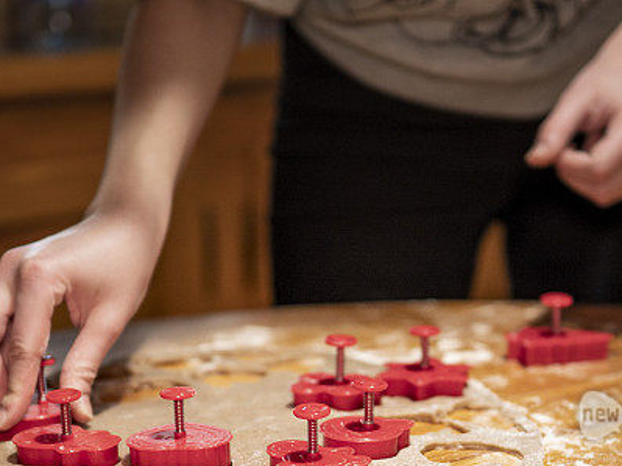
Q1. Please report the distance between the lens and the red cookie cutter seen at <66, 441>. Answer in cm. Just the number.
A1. 99.7

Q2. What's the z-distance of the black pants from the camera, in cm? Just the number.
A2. 135.0

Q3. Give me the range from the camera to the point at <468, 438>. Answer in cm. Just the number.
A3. 101.0

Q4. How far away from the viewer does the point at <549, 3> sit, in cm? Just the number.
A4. 128.7

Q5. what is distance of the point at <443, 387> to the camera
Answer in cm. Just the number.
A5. 109.7

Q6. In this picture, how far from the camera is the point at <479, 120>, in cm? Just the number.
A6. 133.8

